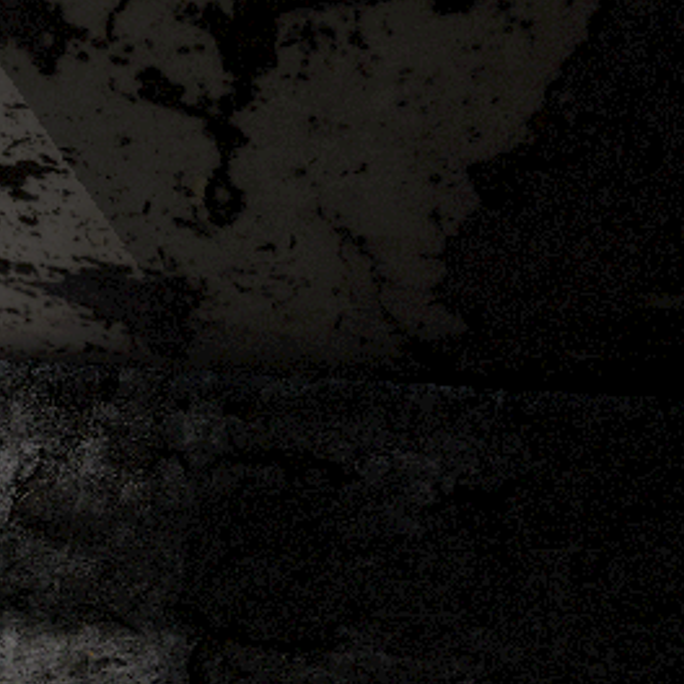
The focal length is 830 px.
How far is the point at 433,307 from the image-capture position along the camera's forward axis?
4412 millimetres

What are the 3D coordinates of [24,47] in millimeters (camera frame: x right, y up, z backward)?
(-1033, 939, -2689)

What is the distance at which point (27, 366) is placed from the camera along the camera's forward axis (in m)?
5.86

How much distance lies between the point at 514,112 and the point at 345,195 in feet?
2.51

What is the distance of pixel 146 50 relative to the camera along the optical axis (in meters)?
2.68

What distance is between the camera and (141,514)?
541cm

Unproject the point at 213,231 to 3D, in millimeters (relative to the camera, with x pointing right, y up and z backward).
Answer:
(-597, 484, -3793)

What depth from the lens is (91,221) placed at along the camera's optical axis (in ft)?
12.4

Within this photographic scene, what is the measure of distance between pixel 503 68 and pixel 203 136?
1.05 m

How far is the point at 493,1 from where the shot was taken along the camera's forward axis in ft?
8.09

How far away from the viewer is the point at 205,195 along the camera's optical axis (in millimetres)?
3497

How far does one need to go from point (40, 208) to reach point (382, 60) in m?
1.78

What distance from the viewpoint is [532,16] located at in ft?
8.26

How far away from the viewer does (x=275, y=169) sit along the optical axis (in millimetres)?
3289

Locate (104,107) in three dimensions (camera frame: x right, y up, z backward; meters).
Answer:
(-0.85, 0.82, -2.97)
